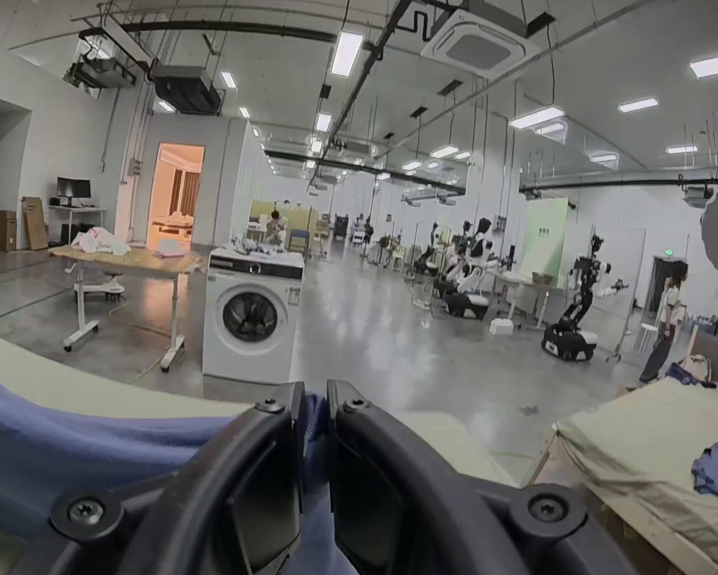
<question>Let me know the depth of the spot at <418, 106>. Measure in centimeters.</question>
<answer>824.3 cm</answer>
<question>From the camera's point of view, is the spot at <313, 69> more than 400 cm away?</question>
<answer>Yes</answer>
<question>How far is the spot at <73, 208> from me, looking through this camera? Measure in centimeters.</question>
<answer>379.6 cm</answer>
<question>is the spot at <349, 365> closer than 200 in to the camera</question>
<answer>Yes</answer>
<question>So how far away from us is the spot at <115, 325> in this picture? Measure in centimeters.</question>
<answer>210.2 cm</answer>
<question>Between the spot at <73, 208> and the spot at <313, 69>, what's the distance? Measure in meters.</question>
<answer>6.629 m</answer>
